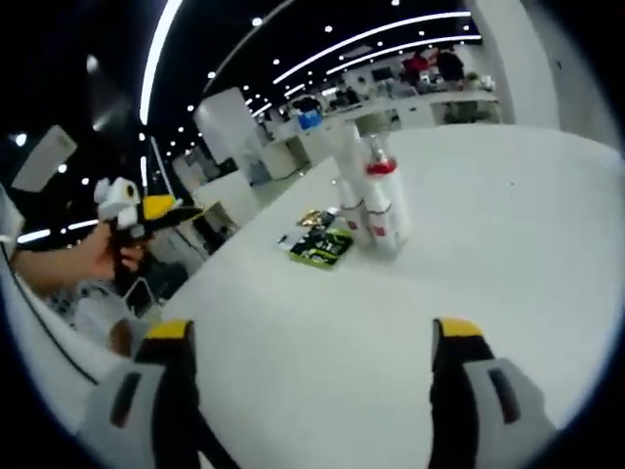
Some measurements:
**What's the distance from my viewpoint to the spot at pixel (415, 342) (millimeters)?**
about 172 mm

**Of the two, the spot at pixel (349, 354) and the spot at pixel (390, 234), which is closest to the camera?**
the spot at pixel (349, 354)

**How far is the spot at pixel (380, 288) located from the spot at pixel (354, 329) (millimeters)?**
about 65 mm

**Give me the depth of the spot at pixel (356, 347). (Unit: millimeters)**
about 198 mm

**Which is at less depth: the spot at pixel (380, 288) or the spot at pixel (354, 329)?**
the spot at pixel (354, 329)

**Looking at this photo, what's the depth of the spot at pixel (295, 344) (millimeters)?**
about 231 mm

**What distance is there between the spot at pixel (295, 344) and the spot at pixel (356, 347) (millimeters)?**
about 80 mm

